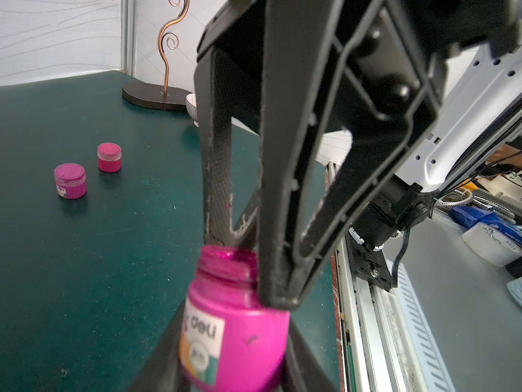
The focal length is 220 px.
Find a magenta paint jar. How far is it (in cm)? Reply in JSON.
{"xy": [239, 335], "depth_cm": 6.0}
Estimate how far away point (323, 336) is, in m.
0.271
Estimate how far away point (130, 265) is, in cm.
25.8
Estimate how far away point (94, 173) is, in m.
0.346
